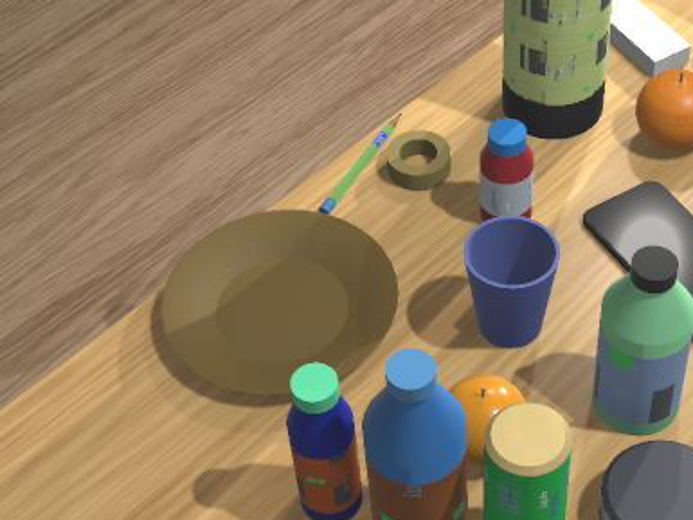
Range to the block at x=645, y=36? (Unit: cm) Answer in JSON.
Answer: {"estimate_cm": 124.1}
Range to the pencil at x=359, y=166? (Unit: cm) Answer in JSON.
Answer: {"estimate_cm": 117.6}
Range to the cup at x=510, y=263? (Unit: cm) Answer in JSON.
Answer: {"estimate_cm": 105.3}
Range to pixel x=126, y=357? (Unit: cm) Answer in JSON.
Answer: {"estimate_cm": 107.2}
